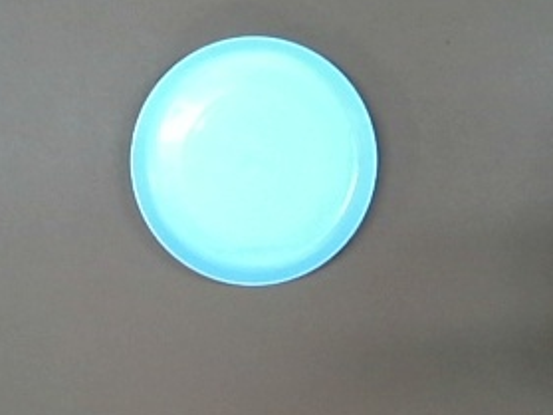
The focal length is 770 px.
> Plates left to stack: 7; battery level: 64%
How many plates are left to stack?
There are 7 plates left to stack.
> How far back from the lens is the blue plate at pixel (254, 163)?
59.4 cm or so.
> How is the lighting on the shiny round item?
Very bright, nearly overexposed
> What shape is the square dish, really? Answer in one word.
Round
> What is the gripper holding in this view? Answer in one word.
Nothing
